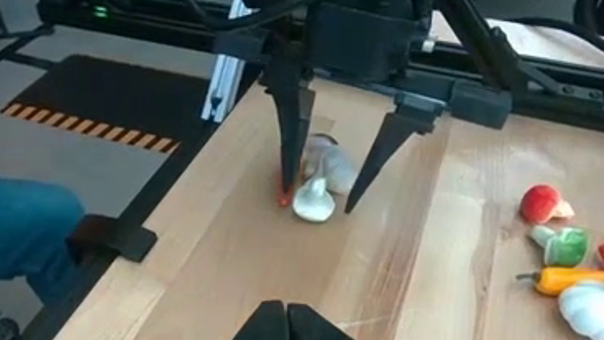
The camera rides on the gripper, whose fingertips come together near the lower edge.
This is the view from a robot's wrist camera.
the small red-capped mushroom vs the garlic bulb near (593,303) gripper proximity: the garlic bulb
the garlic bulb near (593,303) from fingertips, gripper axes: right: 7.4 inches, down: 3.3 inches, forward: 6.6 inches
